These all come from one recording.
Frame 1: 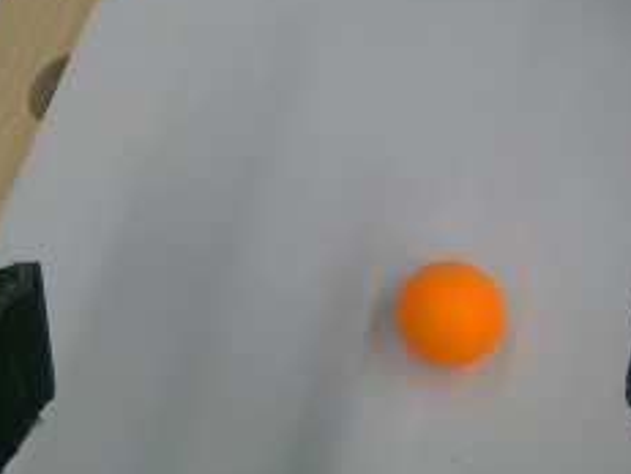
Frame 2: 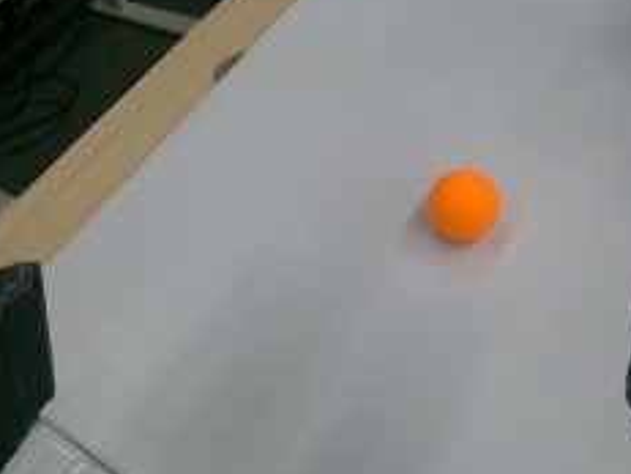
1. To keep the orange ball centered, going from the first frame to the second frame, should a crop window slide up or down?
Up
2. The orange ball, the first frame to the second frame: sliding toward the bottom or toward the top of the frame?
Toward the top
